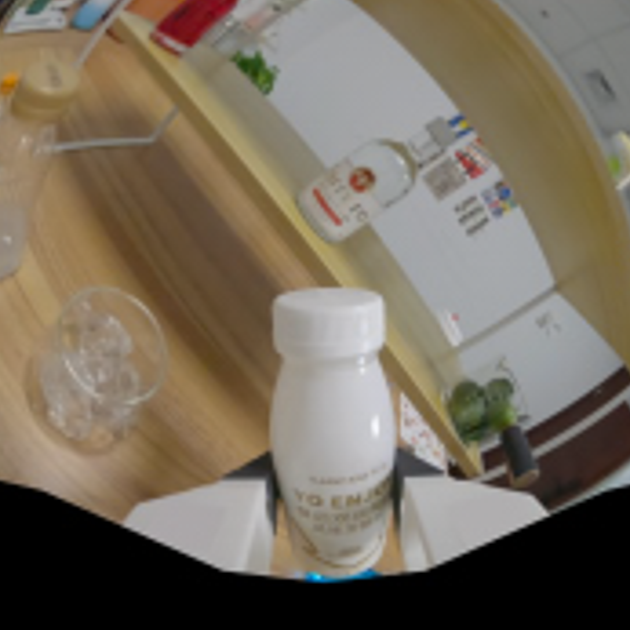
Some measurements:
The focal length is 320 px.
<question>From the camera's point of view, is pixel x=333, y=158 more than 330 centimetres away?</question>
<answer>No</answer>
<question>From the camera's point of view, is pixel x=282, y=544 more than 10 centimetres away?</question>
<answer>Yes</answer>
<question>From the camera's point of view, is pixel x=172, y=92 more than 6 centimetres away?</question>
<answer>Yes</answer>
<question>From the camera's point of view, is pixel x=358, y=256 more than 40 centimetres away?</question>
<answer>No</answer>
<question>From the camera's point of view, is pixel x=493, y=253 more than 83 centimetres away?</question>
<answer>Yes</answer>
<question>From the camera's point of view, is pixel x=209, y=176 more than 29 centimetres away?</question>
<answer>Yes</answer>
